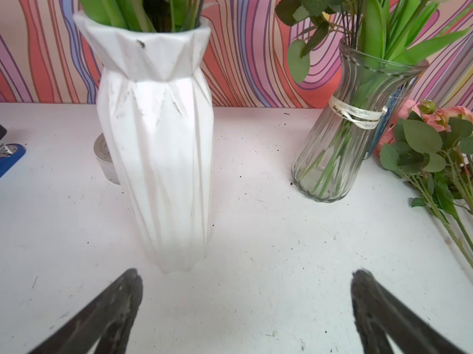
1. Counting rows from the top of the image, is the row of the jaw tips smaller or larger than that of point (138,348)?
Smaller.
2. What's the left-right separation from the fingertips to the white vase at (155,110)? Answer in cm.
4.9 centimetres to the left.
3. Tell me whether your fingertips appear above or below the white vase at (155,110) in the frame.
Below.
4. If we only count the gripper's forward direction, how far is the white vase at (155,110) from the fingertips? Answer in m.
~0.057 metres.
